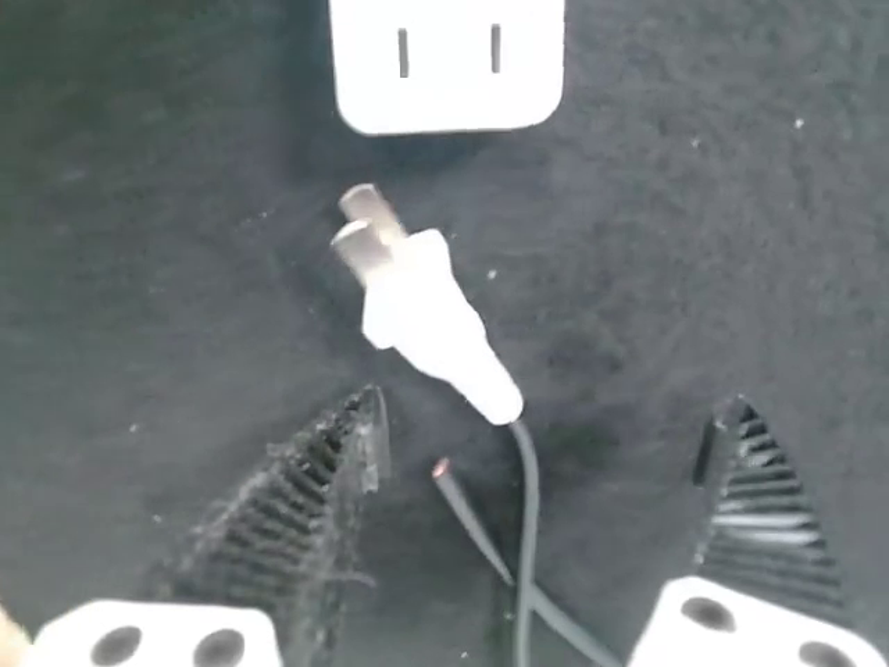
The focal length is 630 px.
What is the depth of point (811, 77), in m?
0.12
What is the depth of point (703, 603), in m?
0.08
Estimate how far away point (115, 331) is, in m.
0.11
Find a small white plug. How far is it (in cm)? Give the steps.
Position in the image: (418, 311)
Opposite edges: (367, 337), (461, 290)
Size in the image = √((461 − 367)² + (337 − 290)²) = 105 px
Actual size ≈ 2.0 cm
Distance from the camera = focal length × actual size / size in the image = 630 × 2.0 / 105 = 12.0 cm
